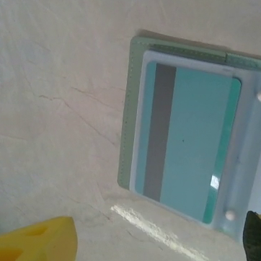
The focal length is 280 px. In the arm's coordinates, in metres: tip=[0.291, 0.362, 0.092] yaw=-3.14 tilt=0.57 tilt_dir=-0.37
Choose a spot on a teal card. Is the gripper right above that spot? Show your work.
Teal card: pixel (189, 140)
Spot straight below the gripper: (226, 161)
Error right in the image ~ -0.022 m
Error up in the image ~ 0.009 m
Image right, in the arm's axes = (cos(yaw), sin(yaw)) = (cos(-3.14), sin(-3.14)) = (-1.000, -0.002)
Image up, in the arm's axes = (-sin(yaw), cos(yaw)) = (0.002, -1.000)
Move = error right * image right + error up * image up = -0.022 * (-1.000, -0.002) + 0.009 * (0.002, -1.000) = (0.022, -0.009) m
Target = tip + move = (0.291, 0.362) + (0.022, -0.009) = (0.313, 0.353) m
Distance to move = sqrt(0.022**2 + (-0.009)**2) = 0.024 m
Lined up (within 0.02 m)? 0.024 >= 0.02, so no
